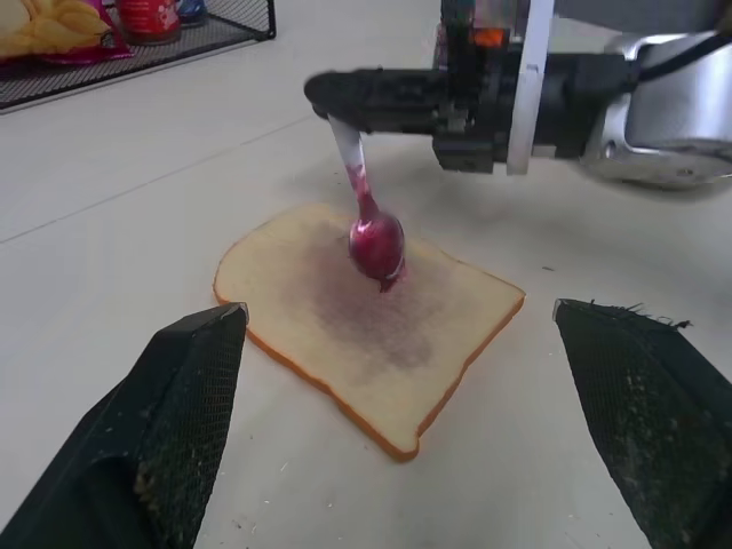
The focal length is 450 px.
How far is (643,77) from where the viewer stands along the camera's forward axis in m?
0.18

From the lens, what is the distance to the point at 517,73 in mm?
192

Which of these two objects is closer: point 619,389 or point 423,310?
point 619,389

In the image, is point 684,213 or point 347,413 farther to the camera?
point 684,213

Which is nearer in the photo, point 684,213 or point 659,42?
point 659,42

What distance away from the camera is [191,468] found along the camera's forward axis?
0.07 m

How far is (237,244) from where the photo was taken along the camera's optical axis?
0.24 meters

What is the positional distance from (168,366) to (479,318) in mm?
162

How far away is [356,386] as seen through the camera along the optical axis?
0.590 ft

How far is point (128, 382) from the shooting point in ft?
0.21

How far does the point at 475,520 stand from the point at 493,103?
17.0 centimetres

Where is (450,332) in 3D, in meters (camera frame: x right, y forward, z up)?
(0.039, 0.201, -0.024)

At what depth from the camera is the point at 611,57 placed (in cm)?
18.5

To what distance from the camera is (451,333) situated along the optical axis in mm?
200

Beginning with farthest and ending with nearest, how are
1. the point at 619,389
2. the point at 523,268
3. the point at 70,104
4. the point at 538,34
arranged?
the point at 70,104, the point at 523,268, the point at 538,34, the point at 619,389

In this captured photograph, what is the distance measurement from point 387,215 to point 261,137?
0.575 feet

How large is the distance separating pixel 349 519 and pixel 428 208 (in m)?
0.19

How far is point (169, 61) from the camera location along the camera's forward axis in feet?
1.39

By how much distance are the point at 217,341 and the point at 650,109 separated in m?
0.19

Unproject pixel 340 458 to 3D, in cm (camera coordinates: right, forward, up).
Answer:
(-0.9, 17.2, -6.8)

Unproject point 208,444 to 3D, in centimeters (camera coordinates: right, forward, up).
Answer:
(-2.7, 7.7, -2.8)

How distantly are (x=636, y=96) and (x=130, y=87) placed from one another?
1.275 feet

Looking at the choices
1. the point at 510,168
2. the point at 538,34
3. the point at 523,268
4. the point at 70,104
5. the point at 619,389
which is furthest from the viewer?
the point at 70,104
